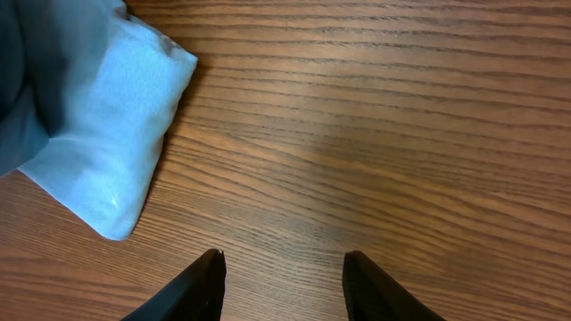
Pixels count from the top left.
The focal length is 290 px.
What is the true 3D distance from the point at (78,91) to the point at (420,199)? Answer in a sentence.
The direct distance between the point at (78,91) and the point at (420,199) works out to 24.6 cm.

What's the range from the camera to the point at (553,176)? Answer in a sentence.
Seen from the camera, the point at (553,176) lies at a depth of 18.6 cm.

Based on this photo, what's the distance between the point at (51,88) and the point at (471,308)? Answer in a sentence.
The straight-line distance between the point at (51,88) and the point at (471,308) is 34.5 cm.

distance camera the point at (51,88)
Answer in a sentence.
The camera's distance to the point at (51,88) comes out to 20.0 cm.

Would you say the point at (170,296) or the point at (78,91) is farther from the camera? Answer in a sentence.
Out of the point at (170,296) and the point at (78,91), the one further from the camera is the point at (78,91).

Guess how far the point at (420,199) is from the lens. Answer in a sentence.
Judging by eye, the point at (420,199) is 20.5 cm from the camera.

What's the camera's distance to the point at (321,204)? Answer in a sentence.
Judging by eye, the point at (321,204) is 22.0 cm from the camera.

